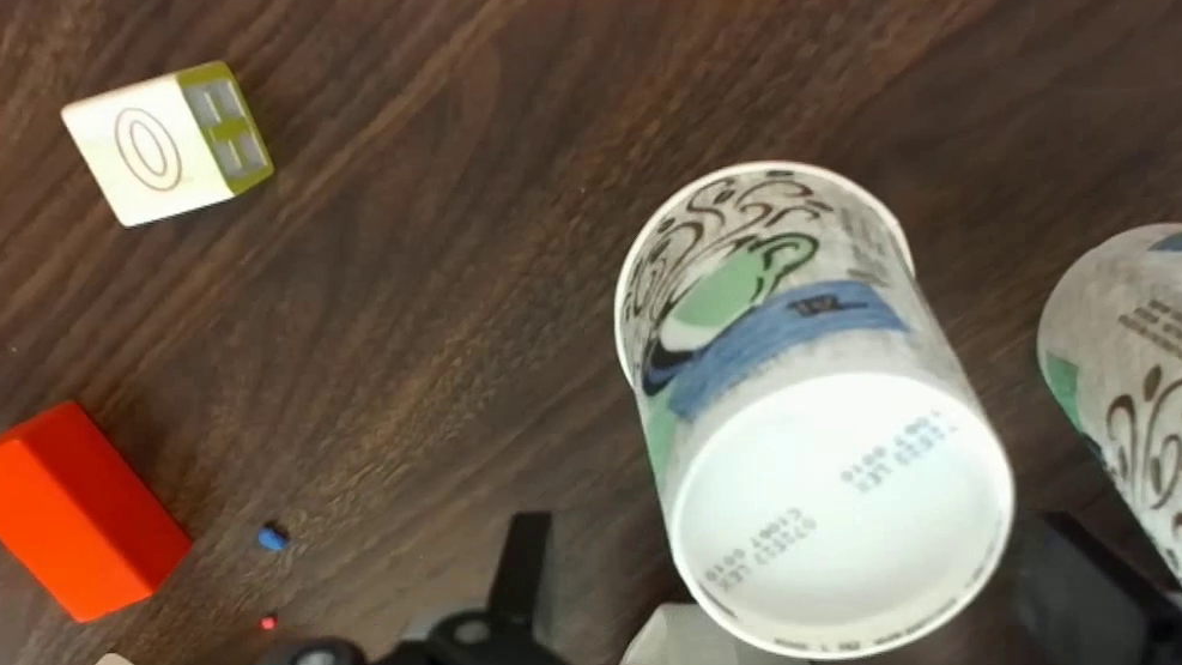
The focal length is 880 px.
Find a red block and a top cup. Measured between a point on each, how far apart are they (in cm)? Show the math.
Red block: pixel (50, 488), depth ~ 25.6 cm
Top cup: pixel (828, 458), depth ~ 15.2 cm
Offset in the image plane ~ 20.3 cm
Depth offset = 25.6 - 15.2 = 10.4 cm
Straight-line distance = sqrt(offset in the image plane**2 + depth offset**2) = sqrt(20.3**2 + 10.4**2) = 22.8 cm
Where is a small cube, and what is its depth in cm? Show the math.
Pixel: (168, 138)
Edge pixels: (91, 168), (253, 120)
Apparent size = sqrt((253 - 91)**2 + (168 - 120)**2) = 169 px
Actual size ~ 4.1 cm
Distance = focal length * actual size / apparent size = 880 * 4.1 / 169 = 21.3 cm
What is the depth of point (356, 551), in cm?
30.4
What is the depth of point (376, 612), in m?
0.316
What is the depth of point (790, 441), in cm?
15.0
